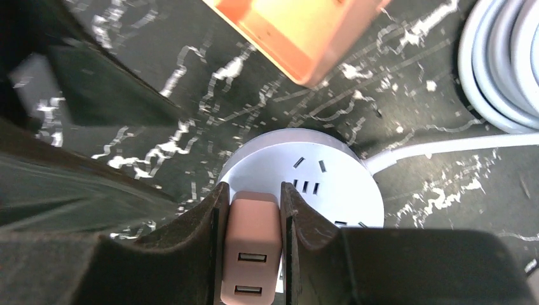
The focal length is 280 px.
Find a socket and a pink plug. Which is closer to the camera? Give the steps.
Socket: at (331, 183), depth ~ 15.5 cm
Pink plug: at (253, 248), depth ~ 12.0 cm
Comparison: 12.0 < 15.5
Answer: pink plug
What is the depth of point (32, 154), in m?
0.10
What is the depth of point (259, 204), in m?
0.14
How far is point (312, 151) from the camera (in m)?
0.15
